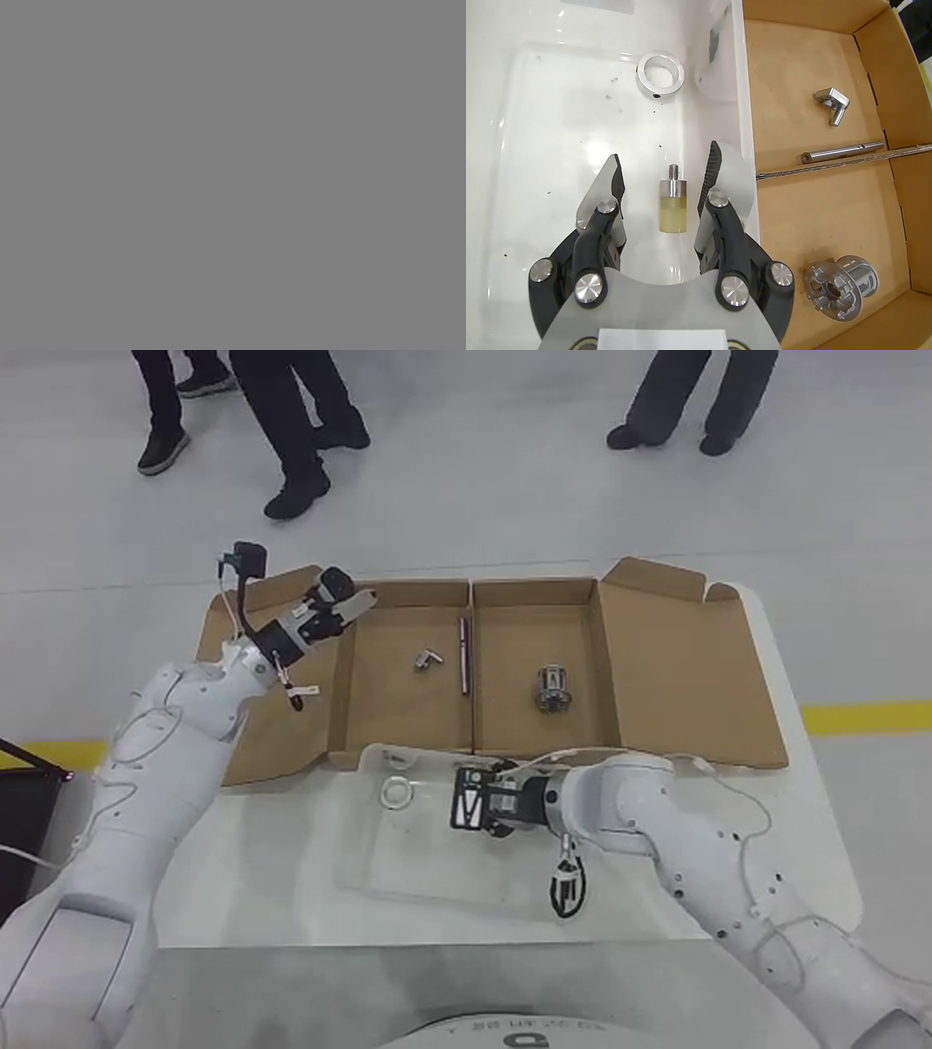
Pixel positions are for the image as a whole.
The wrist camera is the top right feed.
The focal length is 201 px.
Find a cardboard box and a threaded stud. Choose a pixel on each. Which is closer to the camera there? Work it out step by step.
Cardboard box: at (831, 210), depth: about 24.2 cm
Threaded stud: at (673, 206), depth: about 17.3 cm
Depths: 17.3 < 24.2
Closer to the camera: threaded stud
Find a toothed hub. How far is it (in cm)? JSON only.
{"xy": [841, 286], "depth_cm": 17.5}
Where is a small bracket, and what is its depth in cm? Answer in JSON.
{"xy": [833, 103], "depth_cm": 25.2}
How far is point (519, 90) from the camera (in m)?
0.17
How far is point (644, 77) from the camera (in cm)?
19.0
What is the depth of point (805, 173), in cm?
24.0
